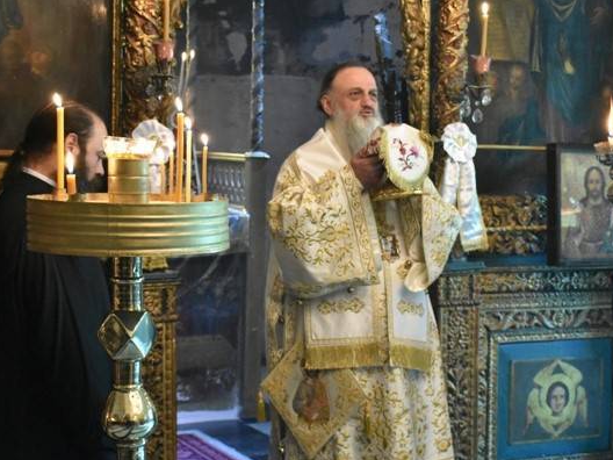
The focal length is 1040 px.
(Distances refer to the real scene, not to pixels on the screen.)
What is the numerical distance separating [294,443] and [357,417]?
246mm

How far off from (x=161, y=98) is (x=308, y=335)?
3.80 ft

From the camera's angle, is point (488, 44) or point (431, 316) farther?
point (488, 44)

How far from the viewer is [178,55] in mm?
6388

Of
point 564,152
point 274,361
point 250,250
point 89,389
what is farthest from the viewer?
point 250,250

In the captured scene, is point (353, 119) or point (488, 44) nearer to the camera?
point (353, 119)

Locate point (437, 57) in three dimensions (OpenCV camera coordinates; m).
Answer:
(0.59, -0.78, 4.69)

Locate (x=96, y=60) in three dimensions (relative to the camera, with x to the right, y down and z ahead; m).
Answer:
(-0.83, -0.67, 4.16)

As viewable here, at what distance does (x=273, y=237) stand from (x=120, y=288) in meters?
1.63

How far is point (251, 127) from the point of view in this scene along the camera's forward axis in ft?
23.6

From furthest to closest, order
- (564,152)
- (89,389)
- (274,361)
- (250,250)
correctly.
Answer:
1. (250,250)
2. (564,152)
3. (274,361)
4. (89,389)

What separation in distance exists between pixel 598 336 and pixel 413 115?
1.51m

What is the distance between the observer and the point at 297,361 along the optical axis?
373 centimetres

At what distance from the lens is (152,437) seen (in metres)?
4.18

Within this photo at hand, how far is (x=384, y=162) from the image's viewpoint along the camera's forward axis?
11.3 ft

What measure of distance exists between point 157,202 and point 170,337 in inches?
98.6

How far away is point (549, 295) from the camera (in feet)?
16.6

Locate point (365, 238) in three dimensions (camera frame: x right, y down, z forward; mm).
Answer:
(203, 30, 3614)

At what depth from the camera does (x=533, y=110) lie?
197 inches

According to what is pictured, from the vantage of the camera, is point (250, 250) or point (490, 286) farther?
point (250, 250)

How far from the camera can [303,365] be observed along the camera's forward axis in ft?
12.2

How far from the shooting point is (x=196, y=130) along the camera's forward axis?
7057 millimetres

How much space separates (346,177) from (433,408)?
3.00ft
